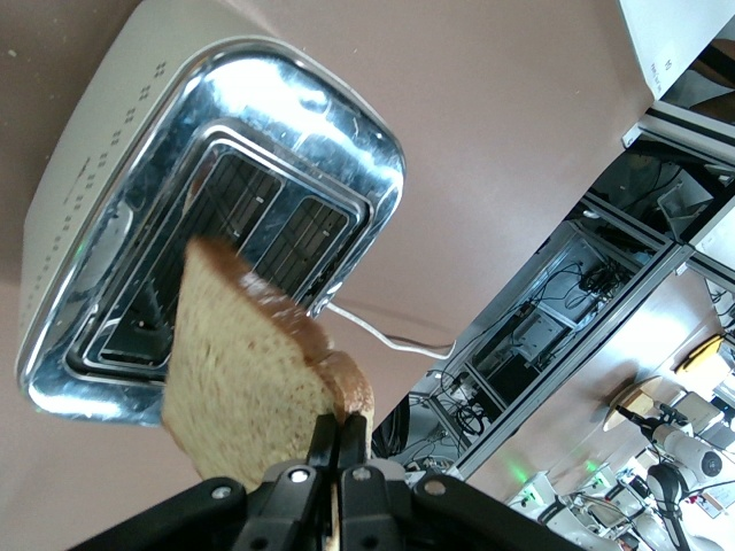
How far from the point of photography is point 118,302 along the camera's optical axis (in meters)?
0.23

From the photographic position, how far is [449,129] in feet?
1.65

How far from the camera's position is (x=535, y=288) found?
7.593ft

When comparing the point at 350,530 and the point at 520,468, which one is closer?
the point at 350,530

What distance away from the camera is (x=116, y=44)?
0.28m

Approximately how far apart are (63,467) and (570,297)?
2.55 metres

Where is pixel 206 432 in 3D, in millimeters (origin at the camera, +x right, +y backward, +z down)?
(-74, -199, 70)

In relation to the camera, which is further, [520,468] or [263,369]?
[520,468]

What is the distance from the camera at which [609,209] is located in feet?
4.44

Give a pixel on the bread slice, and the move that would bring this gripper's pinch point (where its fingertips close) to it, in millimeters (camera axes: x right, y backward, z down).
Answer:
(248, 369), offset (-38, -15, -23)

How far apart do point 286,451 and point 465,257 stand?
0.53 metres

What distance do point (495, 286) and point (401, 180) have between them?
51.7 centimetres

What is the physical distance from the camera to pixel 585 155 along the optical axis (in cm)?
65.4

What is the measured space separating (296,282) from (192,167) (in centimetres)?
10.5

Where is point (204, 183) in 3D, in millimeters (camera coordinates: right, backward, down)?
(-79, -213, -45)

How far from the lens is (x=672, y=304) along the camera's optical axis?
52.65 inches

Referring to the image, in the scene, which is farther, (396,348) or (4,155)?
(396,348)

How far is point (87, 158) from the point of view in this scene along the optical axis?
0.773 ft
